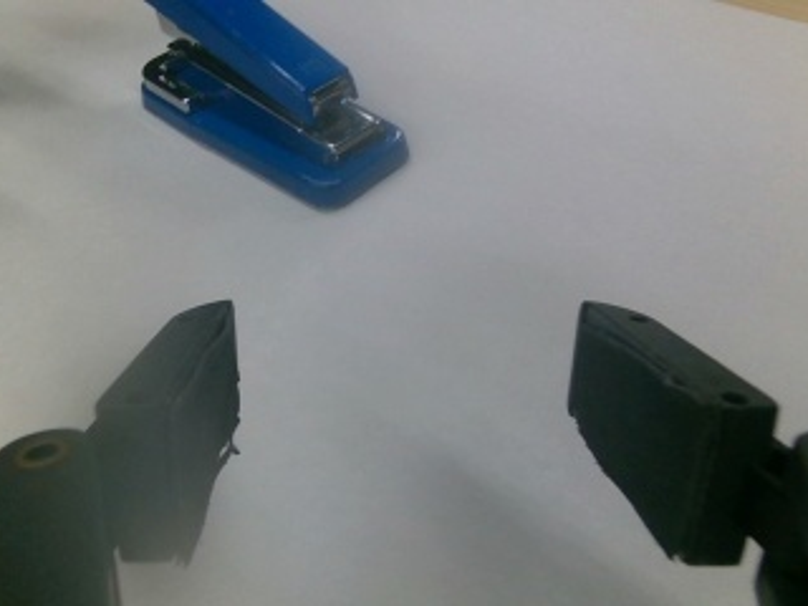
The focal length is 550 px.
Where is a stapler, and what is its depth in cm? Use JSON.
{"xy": [246, 87], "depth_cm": 21.9}
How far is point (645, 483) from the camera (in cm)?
7.8
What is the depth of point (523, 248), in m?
0.185
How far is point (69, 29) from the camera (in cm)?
32.5
